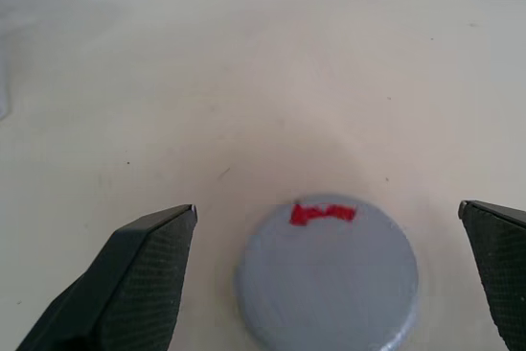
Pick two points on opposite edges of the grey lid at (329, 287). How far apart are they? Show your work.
Actual size ≈ 4.6 cm
Edge pixels: (236, 287), (417, 287)
Size in pixels = 417 − 236 = 181 px
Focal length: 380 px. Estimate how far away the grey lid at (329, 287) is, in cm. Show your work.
Depth = focal length × actual size ÷ size in pixels = 380 × 4.6 ÷ 181 = 9.7 cm
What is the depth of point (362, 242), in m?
0.10
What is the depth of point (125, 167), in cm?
15.2
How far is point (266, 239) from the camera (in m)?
0.11
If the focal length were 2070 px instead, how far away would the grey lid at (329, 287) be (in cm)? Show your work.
Depth = focal length × actual size ÷ size in pixels = 2070 × 4.6 ÷ 181 = 52.6 cm
